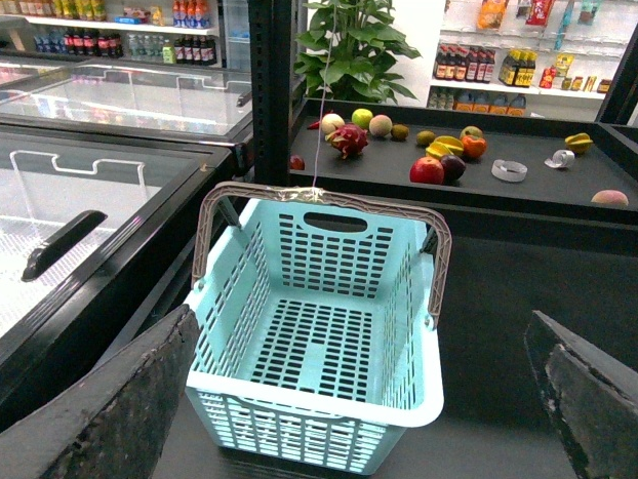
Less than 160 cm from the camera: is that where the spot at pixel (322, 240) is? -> Yes.
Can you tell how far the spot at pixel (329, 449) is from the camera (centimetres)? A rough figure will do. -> Roughly 45 cm.
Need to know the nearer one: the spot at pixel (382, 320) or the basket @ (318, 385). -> The basket @ (318, 385), it seems.
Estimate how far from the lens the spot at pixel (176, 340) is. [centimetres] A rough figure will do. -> Maybe 9 cm.
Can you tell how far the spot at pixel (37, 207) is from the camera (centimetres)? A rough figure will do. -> I'd estimate 102 cm.
